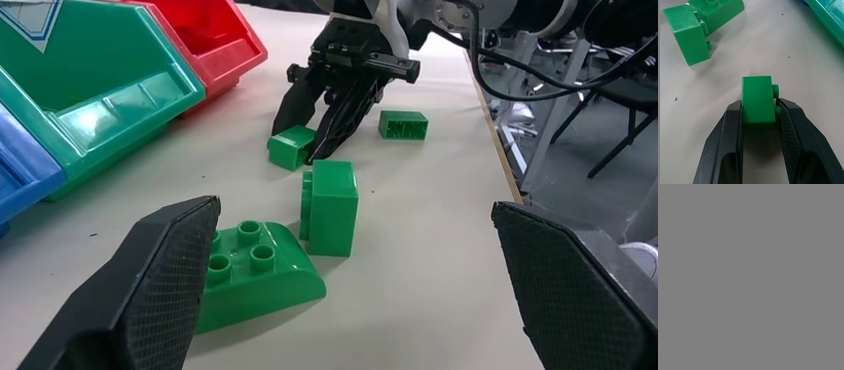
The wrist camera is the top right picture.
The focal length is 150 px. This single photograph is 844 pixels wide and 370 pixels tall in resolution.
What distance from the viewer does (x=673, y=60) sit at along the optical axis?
0.442 ft

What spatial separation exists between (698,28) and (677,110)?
0.061 metres

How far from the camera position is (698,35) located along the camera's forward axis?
0.364 feet

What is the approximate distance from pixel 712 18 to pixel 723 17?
0.050 ft

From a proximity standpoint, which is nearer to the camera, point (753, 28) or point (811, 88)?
point (811, 88)

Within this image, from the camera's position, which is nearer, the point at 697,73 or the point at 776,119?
the point at 776,119

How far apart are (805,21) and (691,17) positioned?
11.7cm

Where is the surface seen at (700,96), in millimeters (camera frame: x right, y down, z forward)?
(-40, 3, 117)

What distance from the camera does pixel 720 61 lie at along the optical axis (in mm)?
133

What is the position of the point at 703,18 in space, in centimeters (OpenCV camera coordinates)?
(-4.2, -6.3, 13.1)

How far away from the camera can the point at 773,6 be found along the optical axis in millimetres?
174

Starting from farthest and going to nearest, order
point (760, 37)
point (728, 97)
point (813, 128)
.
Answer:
point (760, 37) → point (728, 97) → point (813, 128)

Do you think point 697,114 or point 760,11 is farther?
point 760,11

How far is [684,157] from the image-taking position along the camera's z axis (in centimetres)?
9.5

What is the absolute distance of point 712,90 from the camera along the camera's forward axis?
11.9 centimetres

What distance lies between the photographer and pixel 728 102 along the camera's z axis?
113mm

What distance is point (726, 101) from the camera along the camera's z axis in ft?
0.373

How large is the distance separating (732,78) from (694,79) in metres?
0.031

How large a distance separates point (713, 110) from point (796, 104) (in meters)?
0.059

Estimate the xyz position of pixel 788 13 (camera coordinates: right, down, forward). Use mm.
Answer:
(41, -88, 169)

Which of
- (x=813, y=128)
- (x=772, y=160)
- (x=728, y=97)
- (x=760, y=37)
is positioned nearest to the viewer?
(x=813, y=128)

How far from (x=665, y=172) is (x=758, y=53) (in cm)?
11.1

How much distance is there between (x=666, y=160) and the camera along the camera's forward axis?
94 mm
